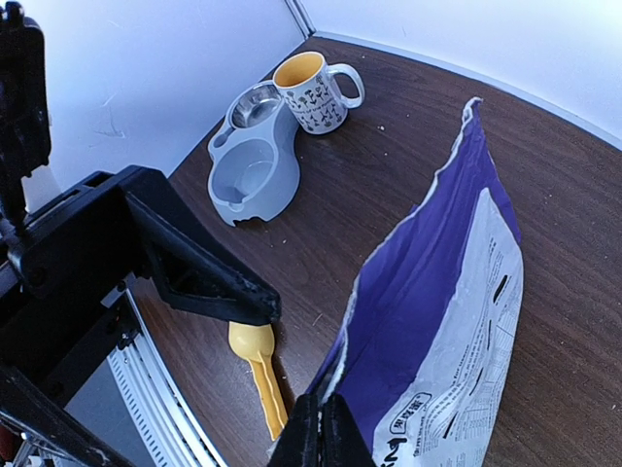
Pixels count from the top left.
How far does the camera sit from pixel (281, 215)? In millimetres, please. No need to be exact. Just the number.
510
camera-to-pixel (368, 197) minus camera-to-pixel (506, 447)? In millimetres, please. No need to be exact. Just the number.
201
Give the depth of pixel (134, 338) relative to the camera. In millimetres, please. No need to be exact. Just the number.
525
Depth of pixel (271, 215) from the viewer? In millimetres, please. No need to be exact. Just the number.
509
what's the real distance pixel (368, 197) to pixel (134, 338)
In millimetres, please. No need to be exact. Just the number.
481
what's the real distance pixel (506, 447) to pixel (307, 249)
In millimetres, please. No need to be exact. Just the number.
363
At what distance from the camera does pixel (484, 55) appear? In millimetres, please. No need to be exact. Just the number.
452
